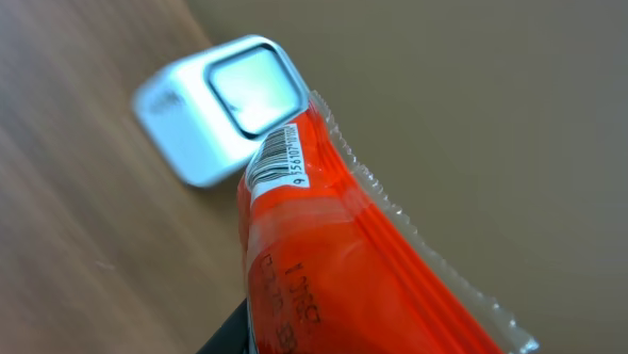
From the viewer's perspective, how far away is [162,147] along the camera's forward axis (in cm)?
28.5

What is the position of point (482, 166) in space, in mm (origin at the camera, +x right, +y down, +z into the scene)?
(172, -10, 346)

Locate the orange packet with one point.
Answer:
(334, 252)

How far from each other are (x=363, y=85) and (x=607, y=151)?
0.229 metres

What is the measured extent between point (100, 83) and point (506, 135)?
0.357 meters

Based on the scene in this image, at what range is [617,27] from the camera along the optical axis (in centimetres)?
26.2

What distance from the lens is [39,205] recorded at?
211 mm

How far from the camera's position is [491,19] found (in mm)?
291

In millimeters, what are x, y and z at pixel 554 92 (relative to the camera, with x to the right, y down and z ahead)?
(210, -74, 295)

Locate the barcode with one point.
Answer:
(279, 161)

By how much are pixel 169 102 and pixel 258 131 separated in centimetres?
7.1

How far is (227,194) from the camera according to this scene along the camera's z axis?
330mm

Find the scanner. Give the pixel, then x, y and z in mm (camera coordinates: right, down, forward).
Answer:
[222,103], at (-72, -58, 277)

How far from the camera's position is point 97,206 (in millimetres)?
237

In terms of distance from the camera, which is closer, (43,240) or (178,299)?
(43,240)

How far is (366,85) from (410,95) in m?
0.046

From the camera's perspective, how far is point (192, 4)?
0.393 metres

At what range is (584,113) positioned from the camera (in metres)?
0.293

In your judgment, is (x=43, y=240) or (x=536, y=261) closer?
(x=43, y=240)

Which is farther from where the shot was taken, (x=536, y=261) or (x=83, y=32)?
(x=536, y=261)
